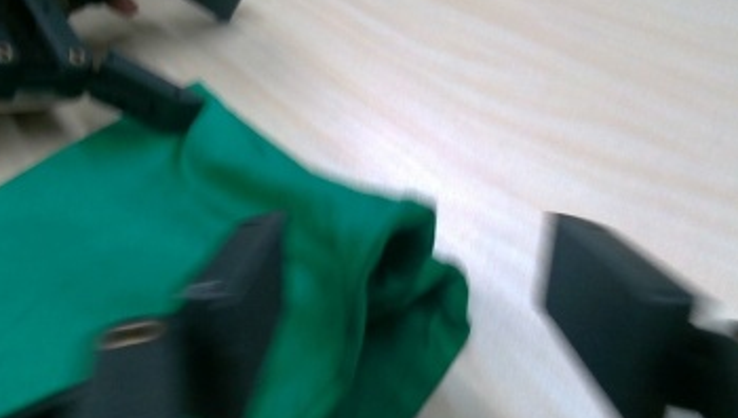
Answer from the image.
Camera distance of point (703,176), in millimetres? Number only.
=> 167
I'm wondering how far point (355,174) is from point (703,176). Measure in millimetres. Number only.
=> 130
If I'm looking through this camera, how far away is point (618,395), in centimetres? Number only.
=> 7.0
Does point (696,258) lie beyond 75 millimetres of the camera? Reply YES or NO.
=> YES
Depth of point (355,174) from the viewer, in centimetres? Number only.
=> 18.7
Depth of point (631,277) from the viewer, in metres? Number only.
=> 0.068
